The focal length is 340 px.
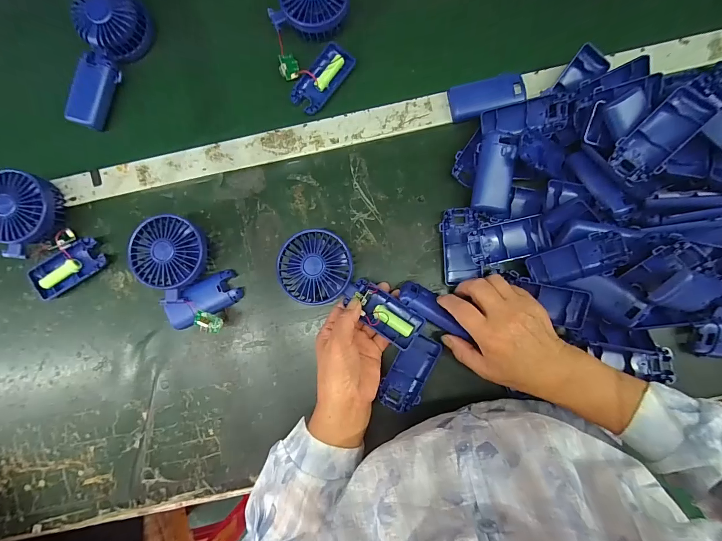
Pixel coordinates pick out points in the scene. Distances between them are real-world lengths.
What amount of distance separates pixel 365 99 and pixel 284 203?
0.305 meters

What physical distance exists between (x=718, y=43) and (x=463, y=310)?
0.441 m

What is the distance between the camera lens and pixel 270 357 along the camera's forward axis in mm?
430

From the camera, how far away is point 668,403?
0.297 m

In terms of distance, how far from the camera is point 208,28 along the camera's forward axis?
52.9 cm

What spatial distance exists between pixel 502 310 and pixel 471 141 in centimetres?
21.1

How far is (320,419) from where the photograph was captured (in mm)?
347

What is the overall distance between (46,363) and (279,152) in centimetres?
40.1

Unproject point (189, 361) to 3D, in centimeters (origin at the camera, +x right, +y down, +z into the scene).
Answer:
(-21.5, 11.5, 43.1)

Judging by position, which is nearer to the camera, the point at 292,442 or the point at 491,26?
the point at 292,442

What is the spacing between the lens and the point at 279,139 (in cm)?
43.8

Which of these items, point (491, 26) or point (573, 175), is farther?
point (491, 26)

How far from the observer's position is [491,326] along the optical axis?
0.340 metres

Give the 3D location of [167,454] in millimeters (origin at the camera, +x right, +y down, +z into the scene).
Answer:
(-241, 229, 426)

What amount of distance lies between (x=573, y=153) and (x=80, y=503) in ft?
2.412

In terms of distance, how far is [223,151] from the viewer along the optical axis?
44.0cm

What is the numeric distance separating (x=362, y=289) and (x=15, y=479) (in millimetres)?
496

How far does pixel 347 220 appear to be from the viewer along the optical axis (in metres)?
0.436

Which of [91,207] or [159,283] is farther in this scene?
[91,207]

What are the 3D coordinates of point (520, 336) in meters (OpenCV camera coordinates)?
(0.155, 0.064, 0.334)

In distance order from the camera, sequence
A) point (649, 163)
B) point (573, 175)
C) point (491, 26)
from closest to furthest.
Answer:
point (649, 163) → point (573, 175) → point (491, 26)

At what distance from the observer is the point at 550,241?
1.288 ft

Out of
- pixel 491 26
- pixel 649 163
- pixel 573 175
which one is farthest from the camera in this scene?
pixel 491 26
